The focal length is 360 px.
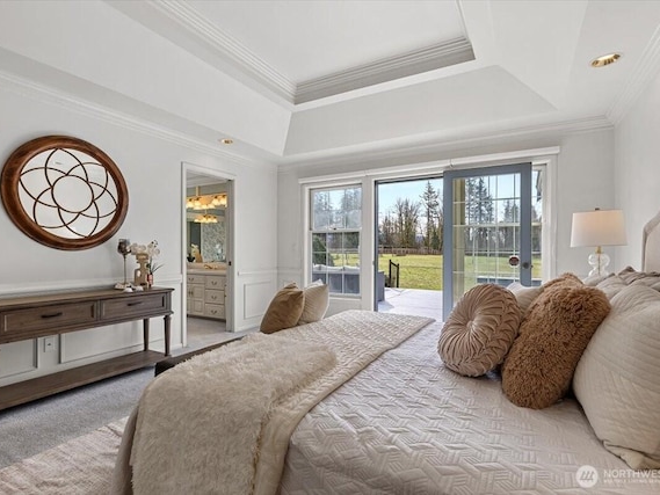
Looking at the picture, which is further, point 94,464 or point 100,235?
point 100,235

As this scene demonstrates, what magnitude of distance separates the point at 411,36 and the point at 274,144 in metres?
2.09

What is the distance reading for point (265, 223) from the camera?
17.4 feet

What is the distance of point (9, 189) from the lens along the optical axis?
102 inches

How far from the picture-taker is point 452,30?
2.86m

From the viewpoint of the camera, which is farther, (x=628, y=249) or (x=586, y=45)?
(x=628, y=249)

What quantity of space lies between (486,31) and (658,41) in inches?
37.3

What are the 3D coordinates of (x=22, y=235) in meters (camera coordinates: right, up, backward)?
(-2.42, 0.09, -2.71)

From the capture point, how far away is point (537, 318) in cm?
130

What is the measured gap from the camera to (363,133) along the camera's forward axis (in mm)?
4119

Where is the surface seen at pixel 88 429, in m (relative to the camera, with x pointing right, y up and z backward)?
(-1.52, -1.14, -2.18)

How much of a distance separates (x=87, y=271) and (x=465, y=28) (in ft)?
12.1

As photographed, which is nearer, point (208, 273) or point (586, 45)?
point (586, 45)

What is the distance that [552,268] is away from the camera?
3.85 meters

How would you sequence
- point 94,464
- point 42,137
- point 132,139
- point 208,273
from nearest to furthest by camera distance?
1. point 94,464
2. point 42,137
3. point 132,139
4. point 208,273

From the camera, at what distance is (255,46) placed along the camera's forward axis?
304 cm

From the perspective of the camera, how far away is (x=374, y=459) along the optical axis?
939 mm

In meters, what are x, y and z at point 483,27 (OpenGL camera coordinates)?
(1.04, 1.50, -2.46)

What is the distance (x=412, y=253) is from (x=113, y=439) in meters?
8.13

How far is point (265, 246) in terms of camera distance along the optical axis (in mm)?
5294

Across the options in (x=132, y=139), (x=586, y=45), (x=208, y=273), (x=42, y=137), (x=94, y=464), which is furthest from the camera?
(x=208, y=273)

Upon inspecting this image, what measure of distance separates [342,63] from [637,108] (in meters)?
2.41

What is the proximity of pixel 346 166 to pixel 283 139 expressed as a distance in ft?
3.13
